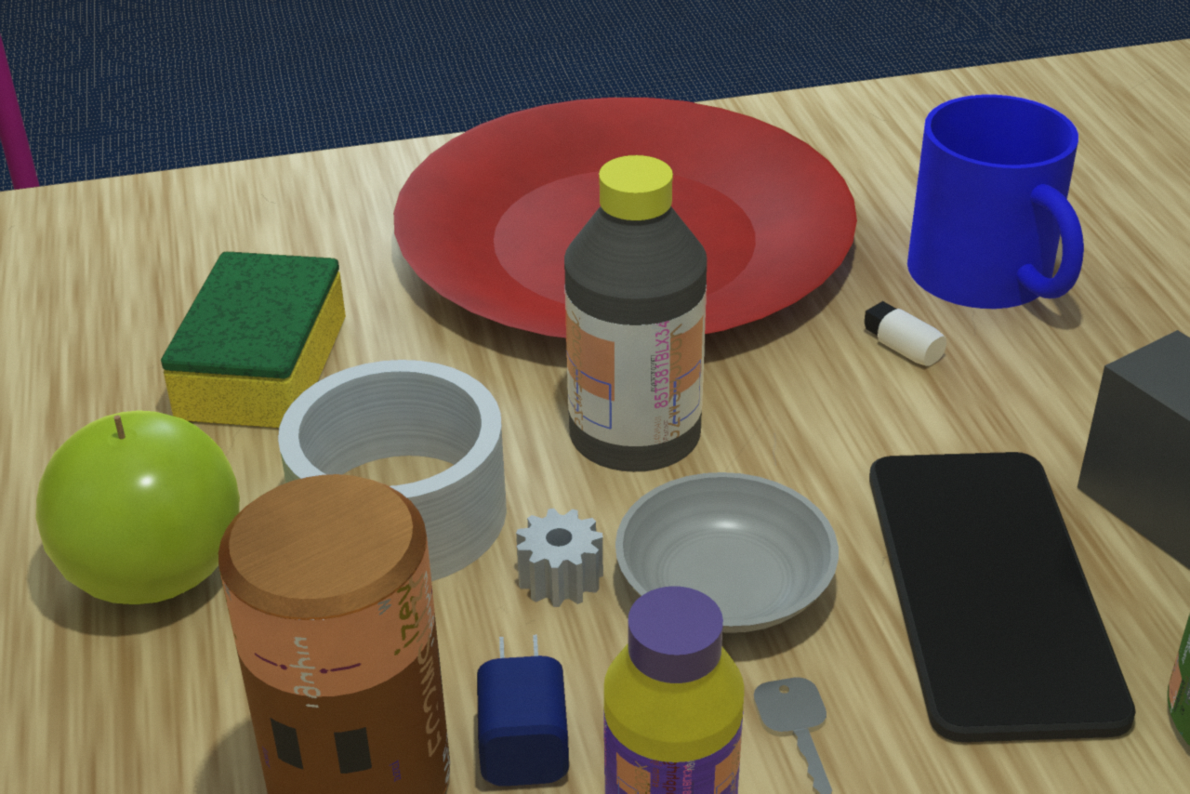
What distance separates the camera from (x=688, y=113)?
945 mm

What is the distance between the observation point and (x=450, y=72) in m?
2.532

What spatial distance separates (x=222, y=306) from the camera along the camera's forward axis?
2.522 ft

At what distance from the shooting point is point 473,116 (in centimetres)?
241.9

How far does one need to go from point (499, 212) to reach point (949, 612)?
0.364m

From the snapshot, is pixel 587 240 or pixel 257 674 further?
pixel 587 240

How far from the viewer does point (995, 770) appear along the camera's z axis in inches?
23.33

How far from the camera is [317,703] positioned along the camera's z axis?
0.518 meters

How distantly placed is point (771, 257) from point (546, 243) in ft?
0.393

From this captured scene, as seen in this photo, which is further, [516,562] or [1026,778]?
[516,562]

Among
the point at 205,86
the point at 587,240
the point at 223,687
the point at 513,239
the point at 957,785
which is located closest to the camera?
the point at 957,785

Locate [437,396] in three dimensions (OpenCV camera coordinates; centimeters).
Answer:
(-6.9, 0.0, 71.1)

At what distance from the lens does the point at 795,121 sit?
0.978 metres

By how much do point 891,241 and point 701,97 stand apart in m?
1.629

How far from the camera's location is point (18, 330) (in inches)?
32.18

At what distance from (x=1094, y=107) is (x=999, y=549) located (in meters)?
0.417

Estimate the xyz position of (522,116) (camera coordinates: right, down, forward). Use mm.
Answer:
(-42, -162, 941)

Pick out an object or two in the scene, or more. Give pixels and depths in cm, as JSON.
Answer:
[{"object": "key", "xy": [795, 720], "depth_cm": 60.8}]
